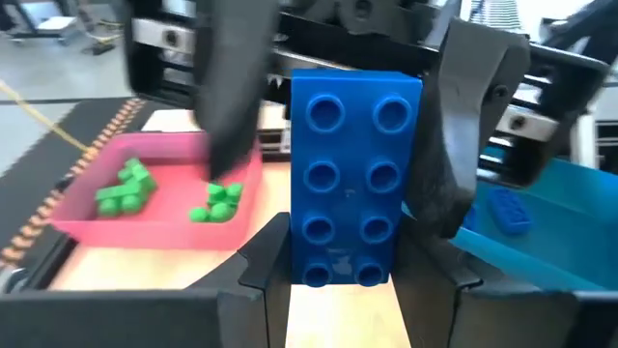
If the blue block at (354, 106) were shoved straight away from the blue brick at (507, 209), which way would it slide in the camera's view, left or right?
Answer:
left
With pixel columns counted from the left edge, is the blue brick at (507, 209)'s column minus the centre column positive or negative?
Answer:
positive
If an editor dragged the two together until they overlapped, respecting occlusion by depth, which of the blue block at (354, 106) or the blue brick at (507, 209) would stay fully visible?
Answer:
the blue block
